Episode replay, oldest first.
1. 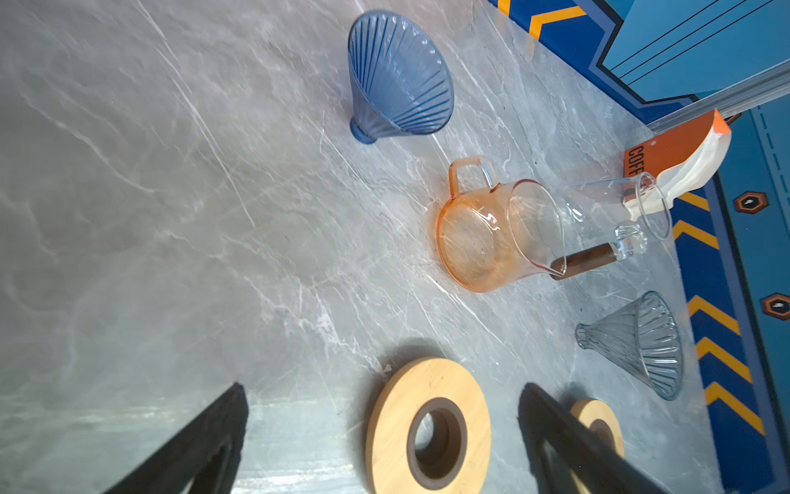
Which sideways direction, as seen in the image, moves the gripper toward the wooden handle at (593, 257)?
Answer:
right
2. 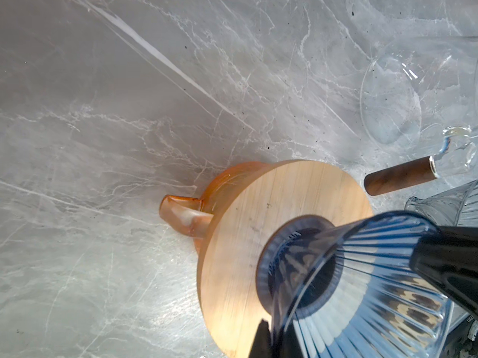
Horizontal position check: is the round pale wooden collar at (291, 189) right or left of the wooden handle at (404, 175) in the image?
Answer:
left
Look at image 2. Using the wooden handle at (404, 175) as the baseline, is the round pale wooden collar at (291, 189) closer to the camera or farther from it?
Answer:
closer
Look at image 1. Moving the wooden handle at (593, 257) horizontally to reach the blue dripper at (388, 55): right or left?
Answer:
left
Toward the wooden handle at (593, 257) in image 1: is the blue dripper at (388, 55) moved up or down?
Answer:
down
